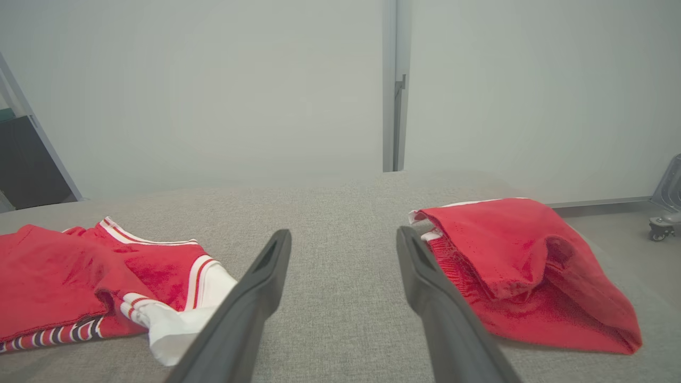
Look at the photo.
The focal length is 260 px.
How far apart, point to point, are the spot at pixel (333,361) and the garment located at (54,282)? I need it in metres. Answer: 0.287
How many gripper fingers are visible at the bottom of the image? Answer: Two gripper fingers are visible.
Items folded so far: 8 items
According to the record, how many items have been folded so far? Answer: 8 items
Which object has the greater depth, the spot at pixel (407,160) or the spot at pixel (333,361)? Answer: spot at pixel (407,160)
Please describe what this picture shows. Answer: The picture shows two gripper fingers above a grey surface, with red and white cloth items lying to the left and a red cloth item lying to the right.
What is the depth value of the garment located at (54,282)? I need it in metres. Answer: 0.247
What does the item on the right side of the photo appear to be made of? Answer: It appears to be made of fabric.
Estimate the camera's range to the spot at pixel (513,274). I need it in metres. Answer: 0.174
